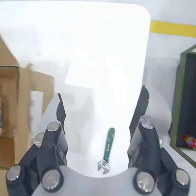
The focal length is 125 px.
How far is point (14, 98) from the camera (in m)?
0.44
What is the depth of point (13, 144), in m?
0.39
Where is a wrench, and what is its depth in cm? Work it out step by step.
Location: (106, 149)
Endpoints: (103, 169), (109, 129)
Span in the image = sqrt((109 - 103)^2 + (169 - 129)^2) = 40 px
Actual span ≈ 13.4 cm
Distance = focal length * actual span / span in the image = 125 * 13.4 / 40 = 41.9 cm
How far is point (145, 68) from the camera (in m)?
1.00
